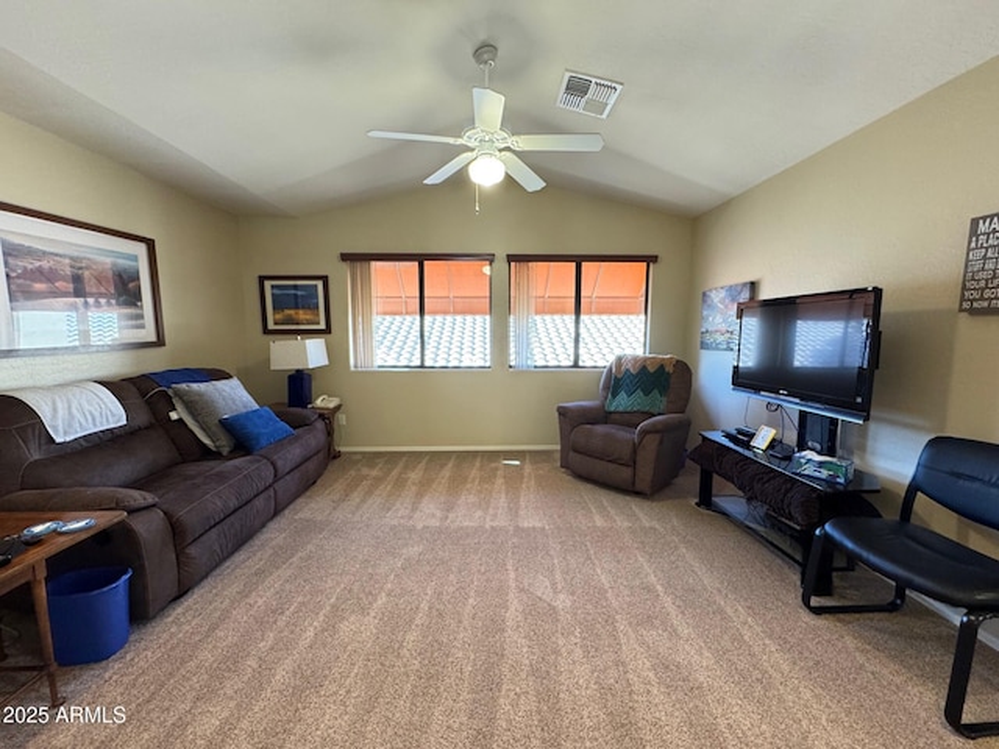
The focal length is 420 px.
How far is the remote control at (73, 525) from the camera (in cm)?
160.0
